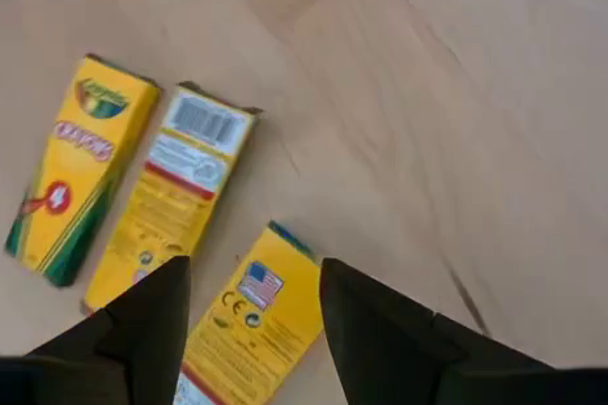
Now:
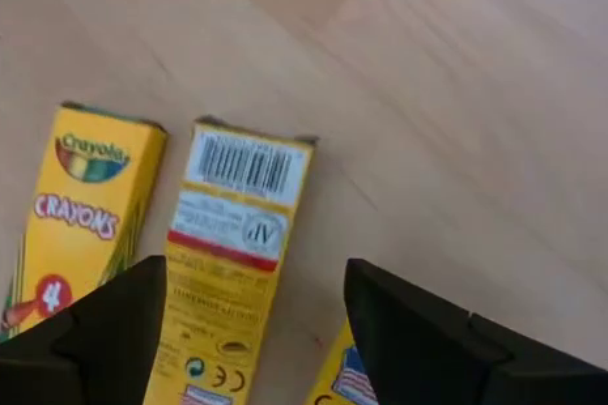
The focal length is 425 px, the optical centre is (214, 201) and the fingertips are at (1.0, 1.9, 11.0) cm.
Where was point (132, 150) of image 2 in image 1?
[132, 99]
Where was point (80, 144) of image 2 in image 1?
[95, 87]
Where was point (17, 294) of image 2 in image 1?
[33, 192]
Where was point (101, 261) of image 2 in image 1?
[95, 177]
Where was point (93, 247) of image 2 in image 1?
[91, 165]
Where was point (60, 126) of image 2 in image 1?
[83, 71]
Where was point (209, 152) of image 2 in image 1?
[183, 108]
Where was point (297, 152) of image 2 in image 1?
[242, 118]
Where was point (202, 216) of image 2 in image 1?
[169, 153]
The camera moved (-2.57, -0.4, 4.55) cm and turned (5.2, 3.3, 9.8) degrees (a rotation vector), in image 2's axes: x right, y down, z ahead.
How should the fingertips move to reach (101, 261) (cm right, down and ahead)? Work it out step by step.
In image 1: (95, 177)
Lens distortion: small
Corrected for the turn = (95, 177) rotated by (-5.2, -3.3, -9.8) degrees = (69, 238)
Shift in x = 69 - 101 = -32 px
Pixels from centre = 69 - 214 = -145 px
Depth = (focal length * move right - pixels from centre * move ahead) / shift = (425 * (-2.57) - (-145) * 4.55) / (-32) = (-1092.25 - (-659.75)) / (-32) = -432.5 / (-32) = 13.5 cm
Right of the camera = (x - centre x) * depth / focal length = (101 - 214) * 13.5 / 425 = -3.6 cm
Down from the camera = (y - centre y) * depth / focal length = (261 - 201) * 13.5 / 425 = 1.9 cm
Offset = (right, down, depth) - fingertips = (-3.6, 1.9, 13.5) - (1.0, 1.9, 11.0) = (-4.6, 0.0, 2.5) cm
Would the fingertips close on that exact spot? no
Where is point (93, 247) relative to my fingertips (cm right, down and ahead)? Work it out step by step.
In image 1: (91, 165)
Lens distortion: small
Corrected for the turn = (91, 165) rotated by (-5.2, -3.3, -9.8) degrees = (63, 227)
Shift in x = 63 - 93 = -30 px
Pixels from centre = 63 - 214 = -151 px
Depth = (focal length * move right - pixels from centre * move ahead) / shift = (425 * (-2.57) - (-151) * 4.55) / (-30) = (-1092.25 - (-687.05)) / (-30) = -405.2 / (-30) = 13.5 cm
Right of the camera = (x - centre x) * depth / focal length = (93 - 214) * 13.5 / 425 = -3.8 cm
Down from the camera = (y - centre y) * depth / focal length = (247 - 201) * 13.5 / 425 = 1.5 cm
Offset = (right, down, depth) - fingertips = (-3.8, 1.5, 13.5) - (1.0, 1.9, 11.0) = (-4.8, -0.4, 2.5) cm
Would the fingertips close on that exact spot? no
